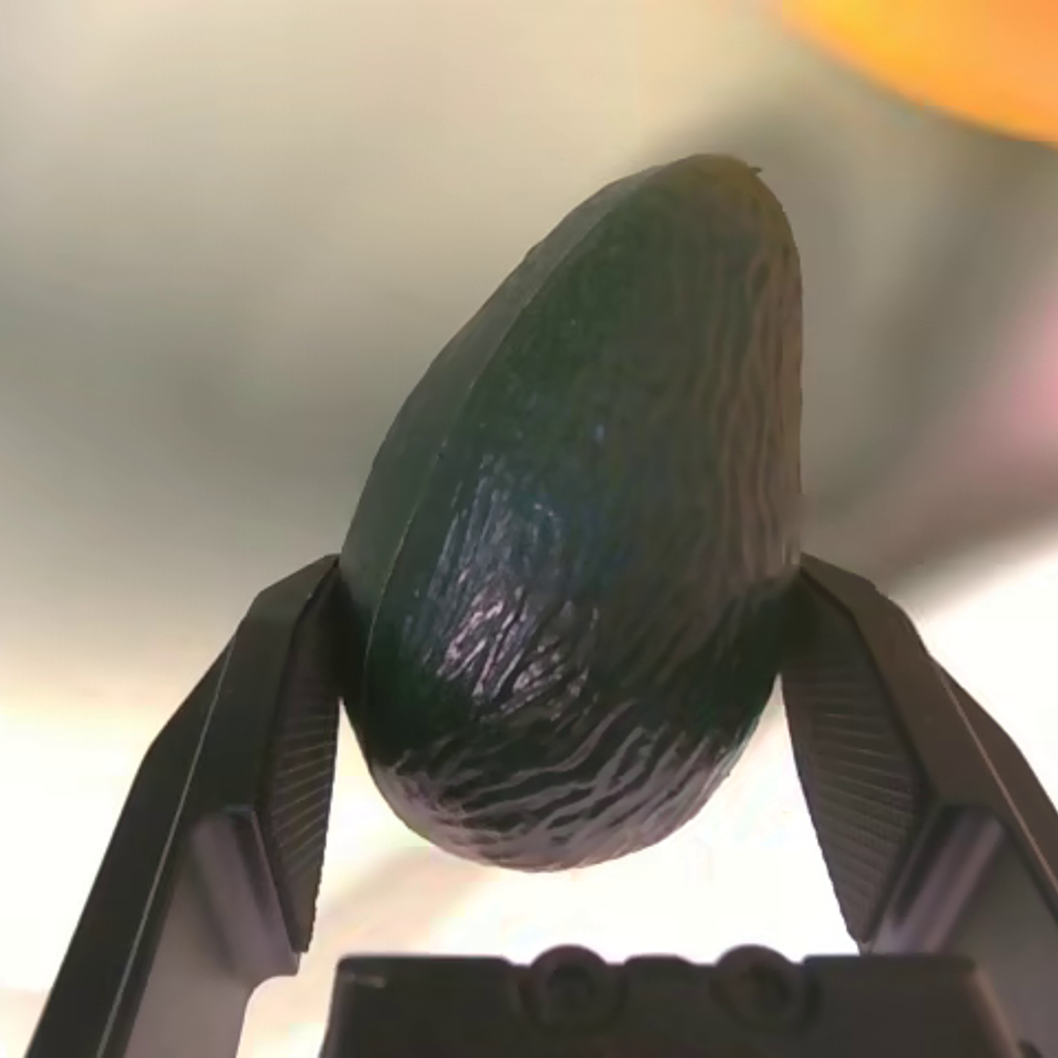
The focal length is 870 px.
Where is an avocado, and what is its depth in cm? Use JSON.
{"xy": [571, 556], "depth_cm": 10.0}
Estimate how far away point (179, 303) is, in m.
0.144
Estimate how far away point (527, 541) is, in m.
0.100
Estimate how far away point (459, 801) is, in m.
0.108
